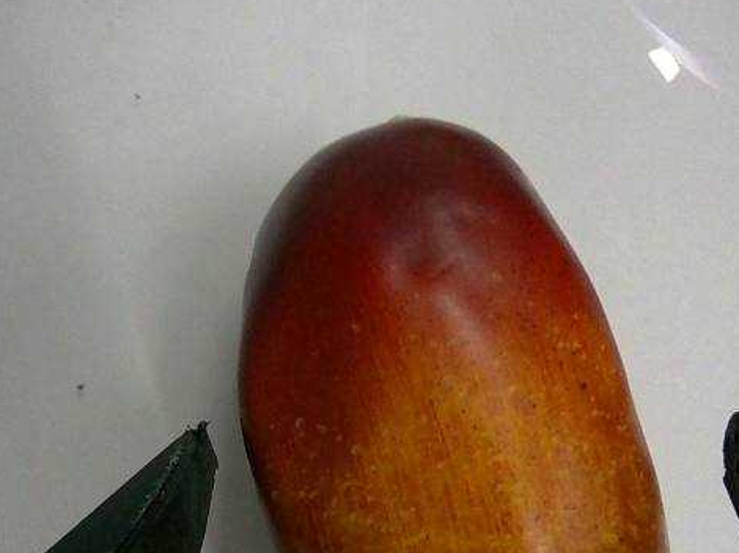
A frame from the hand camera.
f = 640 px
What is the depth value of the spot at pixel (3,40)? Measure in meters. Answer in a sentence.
The spot at pixel (3,40) has a depth from the camera of 0.174 m.
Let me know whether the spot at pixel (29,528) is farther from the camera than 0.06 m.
yep
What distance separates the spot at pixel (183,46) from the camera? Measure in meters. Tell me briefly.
The spot at pixel (183,46) sits 0.180 m from the camera.
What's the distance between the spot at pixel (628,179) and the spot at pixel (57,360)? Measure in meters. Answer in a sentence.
The vector from the spot at pixel (628,179) to the spot at pixel (57,360) has a length of 0.156 m.
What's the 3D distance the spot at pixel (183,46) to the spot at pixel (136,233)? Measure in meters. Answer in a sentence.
The direct distance between the spot at pixel (183,46) and the spot at pixel (136,233) works out to 0.058 m.
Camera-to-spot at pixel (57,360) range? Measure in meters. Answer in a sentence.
The picture puts the spot at pixel (57,360) at a depth of 0.146 m.
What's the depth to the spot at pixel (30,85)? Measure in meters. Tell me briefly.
The depth of the spot at pixel (30,85) is 0.171 m.
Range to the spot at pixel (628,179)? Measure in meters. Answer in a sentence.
The camera is separated from the spot at pixel (628,179) by 0.179 m.
